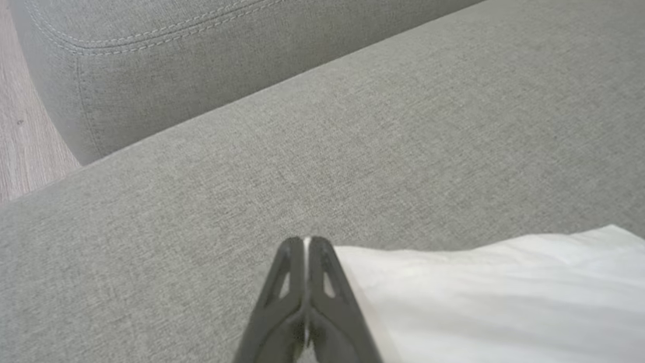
checking depth order, the spot at pixel column 251, row 15 or the spot at pixel column 460, row 171 nearer the camera? Reply in plain English. Looks like the spot at pixel column 460, row 171.
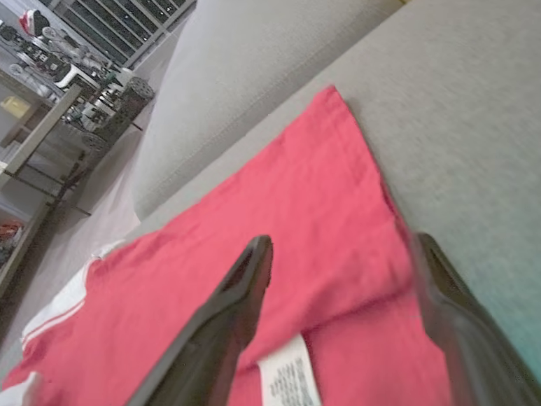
checking depth order, the spot at pixel column 48, row 201 or the spot at pixel column 67, row 156 nearer the camera? Reply in plain English. Looks like the spot at pixel column 48, row 201.
